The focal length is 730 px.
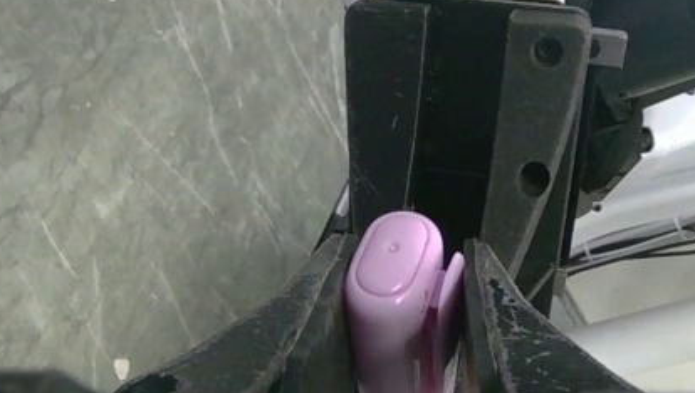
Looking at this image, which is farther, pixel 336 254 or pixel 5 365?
pixel 5 365

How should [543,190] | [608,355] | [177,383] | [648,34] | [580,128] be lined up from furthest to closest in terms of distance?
[608,355] → [648,34] → [580,128] → [543,190] → [177,383]

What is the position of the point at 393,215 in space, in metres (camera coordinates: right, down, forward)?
(0.009, 0.003, 0.128)

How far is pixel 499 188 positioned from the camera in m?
0.183

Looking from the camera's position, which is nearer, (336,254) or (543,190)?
(336,254)

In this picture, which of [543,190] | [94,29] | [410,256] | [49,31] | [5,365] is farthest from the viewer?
[94,29]

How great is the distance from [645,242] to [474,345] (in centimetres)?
71.8

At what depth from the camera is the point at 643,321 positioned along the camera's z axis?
811mm

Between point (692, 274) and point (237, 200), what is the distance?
63.9 cm

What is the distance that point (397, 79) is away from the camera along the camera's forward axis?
0.190 m

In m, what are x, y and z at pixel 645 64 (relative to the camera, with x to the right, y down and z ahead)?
(0.112, -0.049, 0.258)

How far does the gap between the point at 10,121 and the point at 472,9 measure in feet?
0.862

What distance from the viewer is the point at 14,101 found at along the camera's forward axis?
374 mm

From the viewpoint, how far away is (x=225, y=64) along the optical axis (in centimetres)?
51.7

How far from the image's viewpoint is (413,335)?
4.72 inches

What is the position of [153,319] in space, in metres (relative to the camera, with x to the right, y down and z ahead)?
(-0.099, 0.064, 0.398)

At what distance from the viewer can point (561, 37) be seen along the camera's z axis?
0.584ft

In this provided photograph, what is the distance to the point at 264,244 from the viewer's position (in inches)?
19.19

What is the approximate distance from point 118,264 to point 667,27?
0.288 m

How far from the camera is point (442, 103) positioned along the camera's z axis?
19.8cm

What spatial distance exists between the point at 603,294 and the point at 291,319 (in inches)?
36.78

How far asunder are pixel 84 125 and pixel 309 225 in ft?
0.601

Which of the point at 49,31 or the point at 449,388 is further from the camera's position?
the point at 49,31
